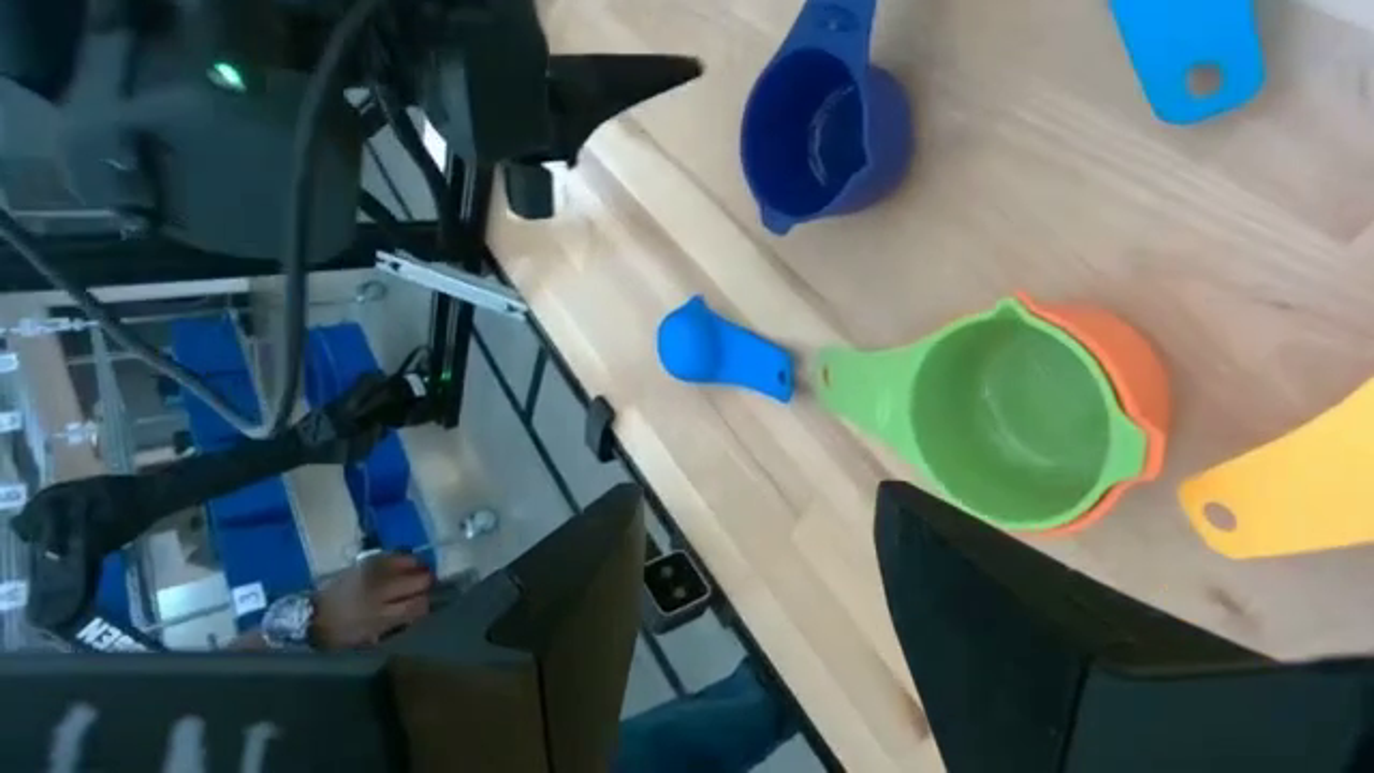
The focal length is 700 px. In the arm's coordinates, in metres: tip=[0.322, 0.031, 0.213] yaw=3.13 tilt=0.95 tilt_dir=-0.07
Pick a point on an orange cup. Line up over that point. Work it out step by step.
Orange cup: at (1136, 387)
Where the gripper would land: (1249, 332)
Error right in the picture ≈ -0.015 m
Error up in the picture ≈ -0.015 m
Picture right, in the arm's axes = (cos(yaw), sin(yaw)) = (cos(3.13), sin(3.13)) = (-1.000, 0.012)
Picture up, in the arm's axes = (-sin(yaw), cos(yaw)) = (-0.012, -1.000)
Move = error right * picture right + error up * picture up = -0.015 * (-1.000, 0.012) + (-0.015) * (-0.012, -1.000) = (0.015, 0.015) m
New position = tip + move = (0.322, 0.031) + (0.015, 0.015) = (0.337, 0.046) m
Length of the move = sqrt(0.015^2 + 0.015^2) = 0.021 m
Lined up before the move (within 0.02 m)? 0.021 >= 0.02, so no
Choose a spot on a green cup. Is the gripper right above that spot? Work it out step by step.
Green cup: at (1005, 419)
Where the gripper would land: (1249, 332)
Error right in the picture ≈ -0.070 m
Error up in the picture ≈ -0.049 m
Picture right, in the arm's axes = (cos(yaw), sin(yaw)) = (cos(3.13), sin(3.13)) = (-1.000, 0.012)
Picture up, in the arm's axes = (-sin(yaw), cos(yaw)) = (-0.012, -1.000)
Move = error right * picture right + error up * picture up = -0.070 * (-1.000, 0.012) + (-0.049) * (-0.012, -1.000) = (0.071, 0.048) m
New position = tip + move = (0.322, 0.031) + (0.071, 0.048) = (0.393, 0.079) m
Length of the move = sqrt(0.071^2 + 0.048^2) = 0.086 m
Lined up (within 0.02 m)? 0.086 >= 0.02, so no
